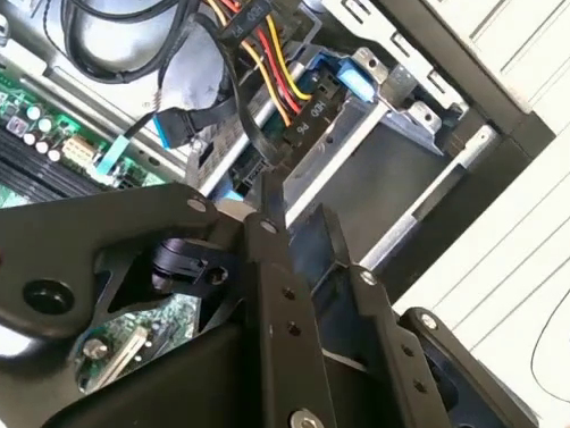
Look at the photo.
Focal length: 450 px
Quick one: depth of the blue bracket at (353, 74)? Answer: 7.4 in.
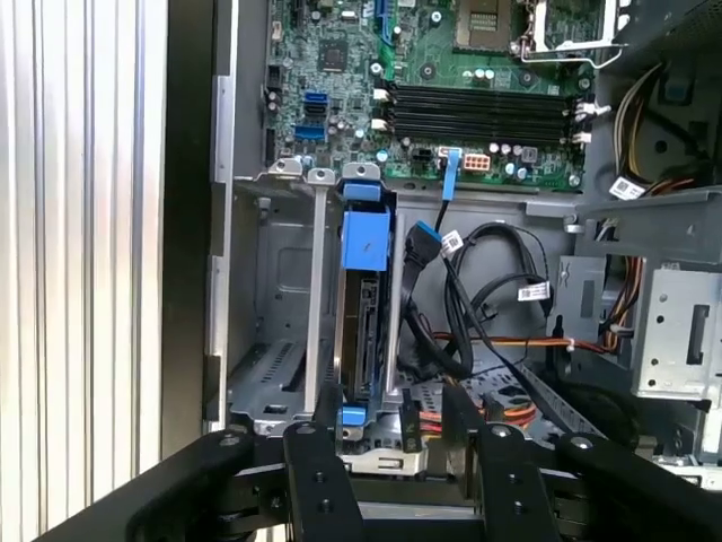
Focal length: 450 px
Quick one: depth of the drive cage at (265, 294)? Answer: 14.3 in.
